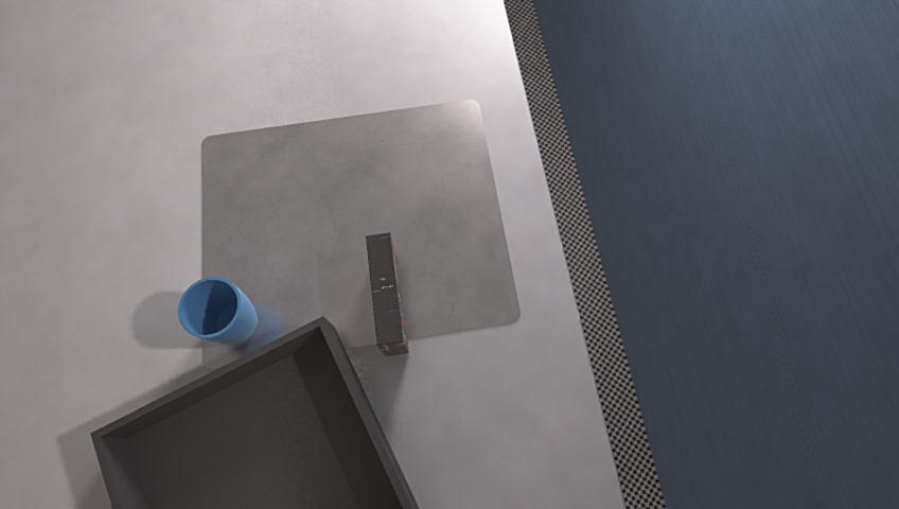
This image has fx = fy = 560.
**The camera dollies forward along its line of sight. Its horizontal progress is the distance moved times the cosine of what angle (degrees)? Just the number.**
71

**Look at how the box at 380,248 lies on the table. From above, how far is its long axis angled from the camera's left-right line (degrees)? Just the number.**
82

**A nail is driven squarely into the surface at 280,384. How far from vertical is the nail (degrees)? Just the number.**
0

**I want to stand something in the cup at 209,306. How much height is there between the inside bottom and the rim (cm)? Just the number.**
6.3

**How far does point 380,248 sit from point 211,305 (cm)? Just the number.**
18.2

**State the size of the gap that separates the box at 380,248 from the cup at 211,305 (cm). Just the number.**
11.8

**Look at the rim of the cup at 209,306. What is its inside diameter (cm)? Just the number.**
5.2

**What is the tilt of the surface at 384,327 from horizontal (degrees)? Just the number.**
0

